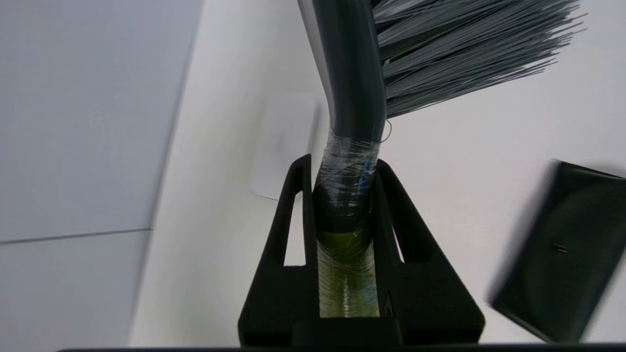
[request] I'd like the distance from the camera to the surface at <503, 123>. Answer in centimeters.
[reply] Roughly 34.5 centimeters
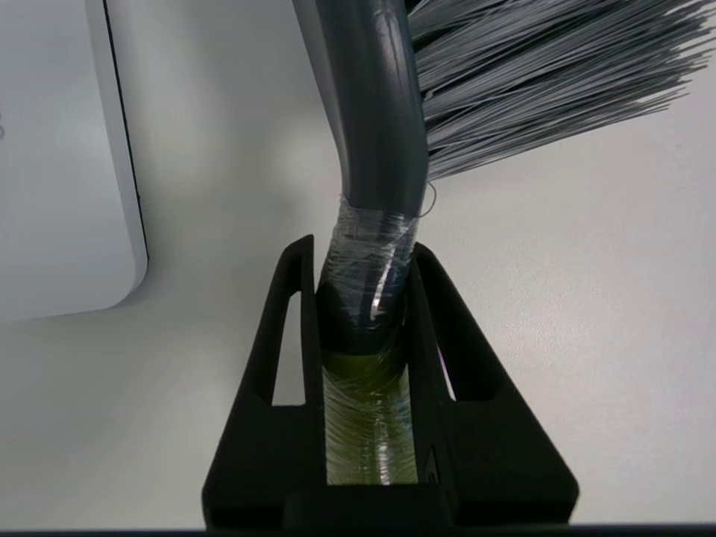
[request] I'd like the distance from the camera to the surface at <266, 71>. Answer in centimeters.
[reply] Roughly 17.2 centimeters
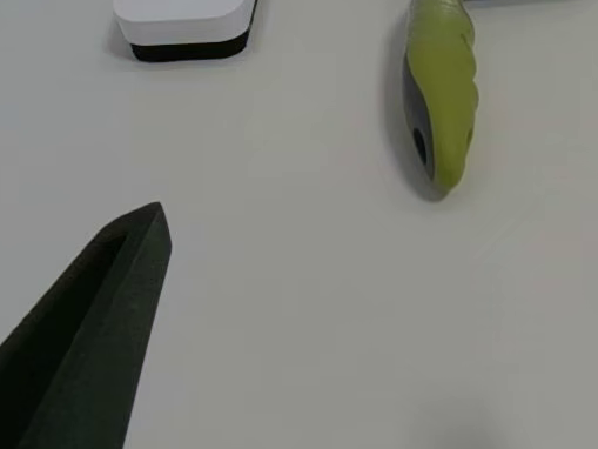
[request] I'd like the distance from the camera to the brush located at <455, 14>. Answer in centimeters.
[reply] Roughly 30.5 centimeters
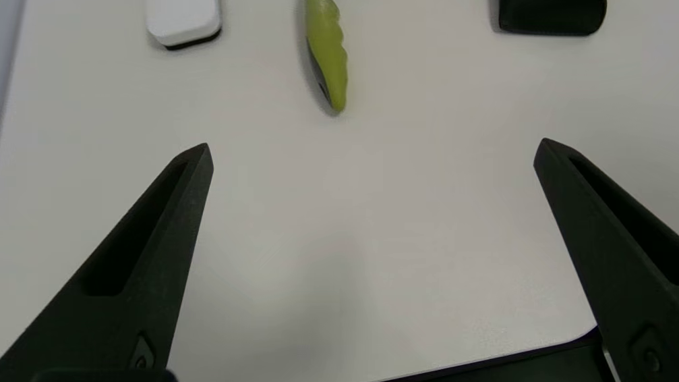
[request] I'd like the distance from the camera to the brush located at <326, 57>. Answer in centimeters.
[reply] Roughly 31.8 centimeters
